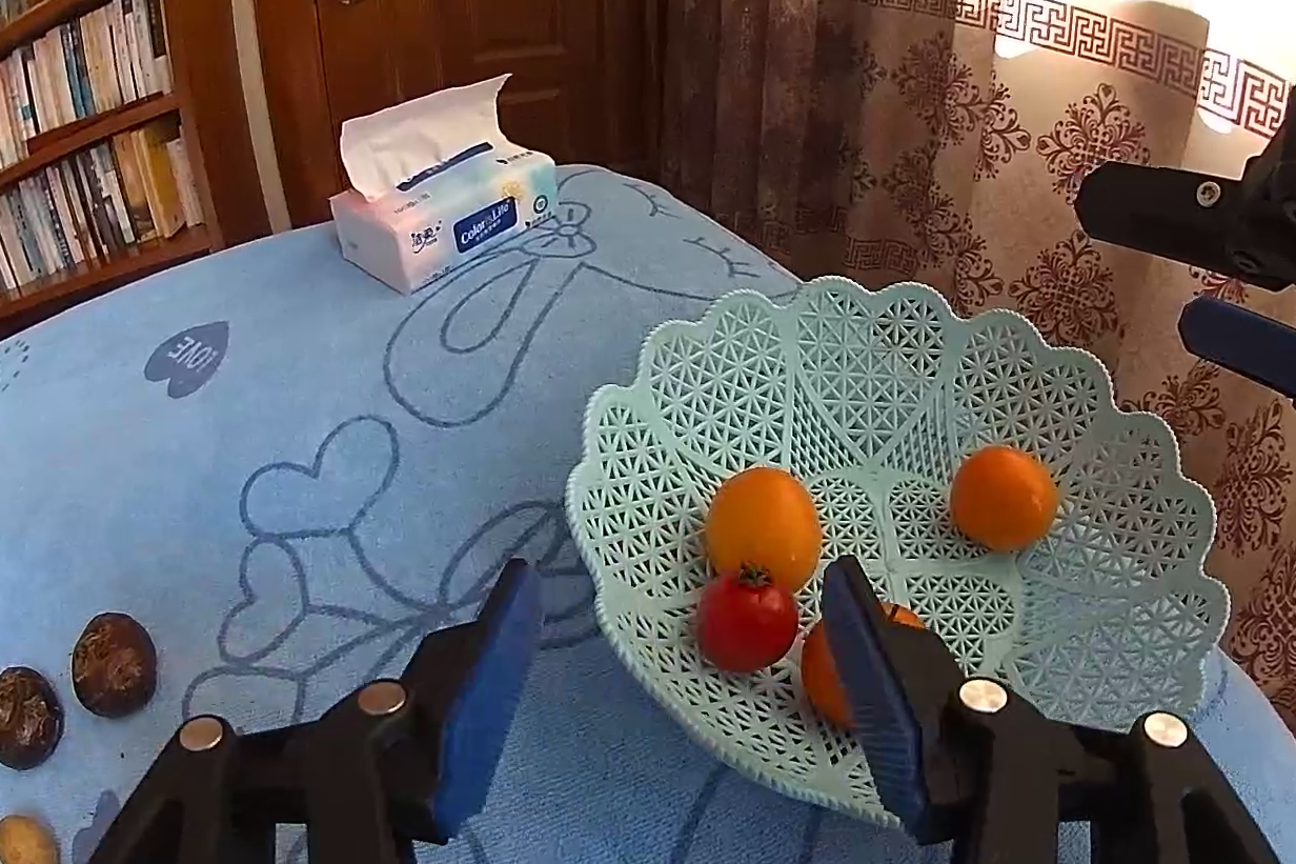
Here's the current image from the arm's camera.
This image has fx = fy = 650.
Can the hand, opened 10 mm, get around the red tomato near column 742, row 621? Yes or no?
no

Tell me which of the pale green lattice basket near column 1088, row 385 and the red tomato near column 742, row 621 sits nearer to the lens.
red tomato

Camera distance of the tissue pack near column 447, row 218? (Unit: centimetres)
35

